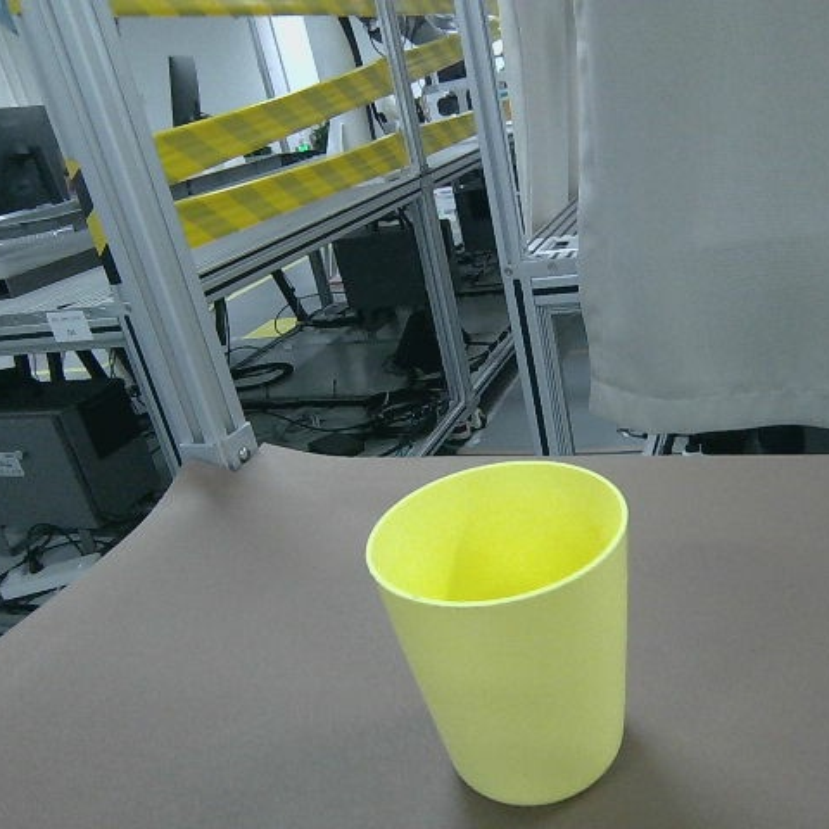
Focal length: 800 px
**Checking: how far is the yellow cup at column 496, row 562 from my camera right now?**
28.6 centimetres

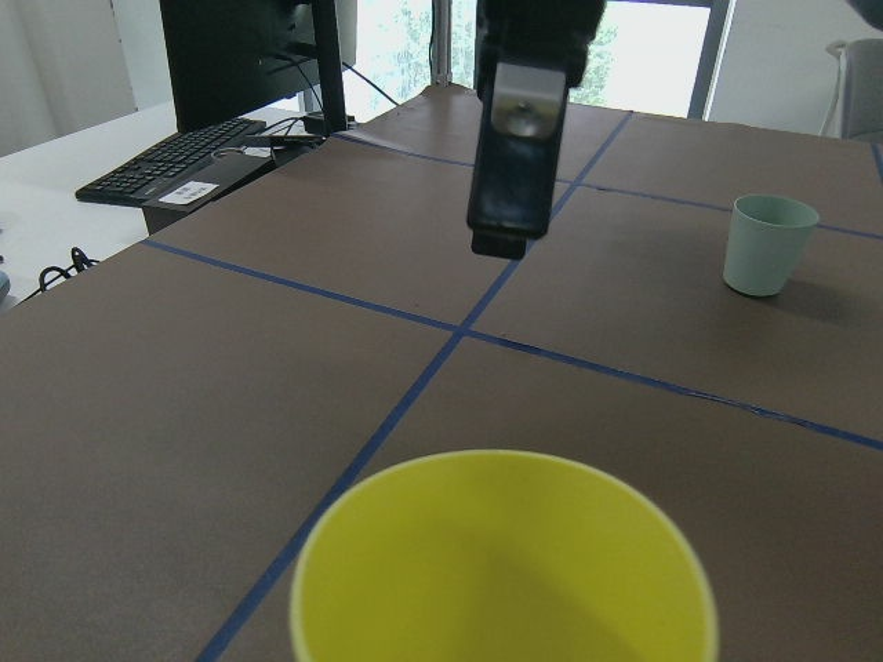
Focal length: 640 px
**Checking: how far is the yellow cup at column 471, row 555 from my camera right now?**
14.5 centimetres

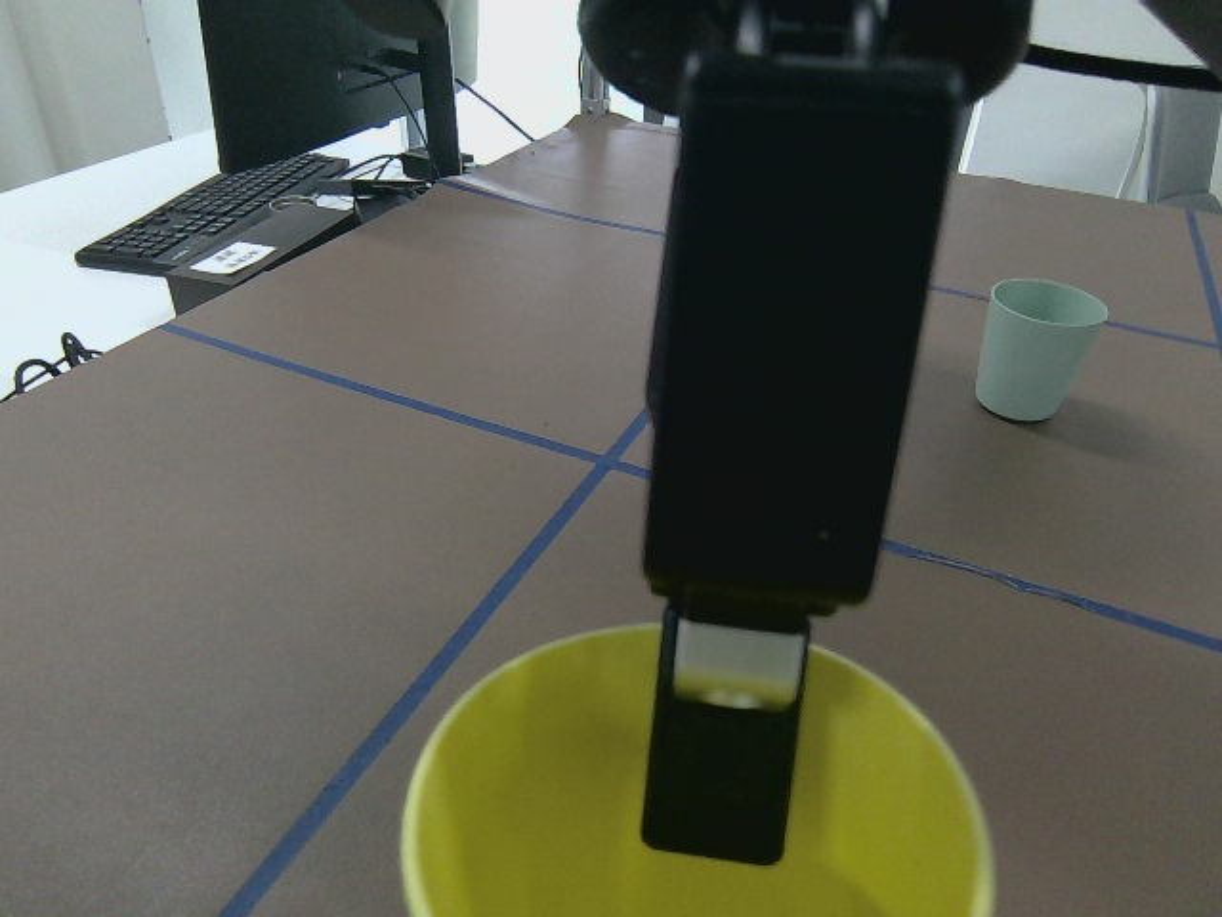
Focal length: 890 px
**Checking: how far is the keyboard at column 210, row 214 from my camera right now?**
108.5 centimetres

